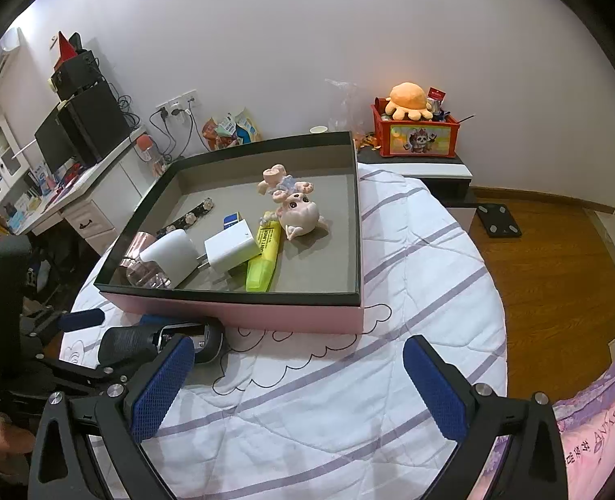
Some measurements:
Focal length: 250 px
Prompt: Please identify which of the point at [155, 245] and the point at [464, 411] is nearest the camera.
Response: the point at [464, 411]

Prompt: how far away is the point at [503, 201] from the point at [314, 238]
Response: 1.563 meters

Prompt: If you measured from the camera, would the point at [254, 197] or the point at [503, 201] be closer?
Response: the point at [254, 197]

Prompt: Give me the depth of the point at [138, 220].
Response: 0.283 meters

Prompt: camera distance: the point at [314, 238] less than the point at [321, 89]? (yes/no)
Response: yes

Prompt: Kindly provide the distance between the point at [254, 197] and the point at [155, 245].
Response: 0.148 meters

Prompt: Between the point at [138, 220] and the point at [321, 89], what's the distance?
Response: 0.956 meters

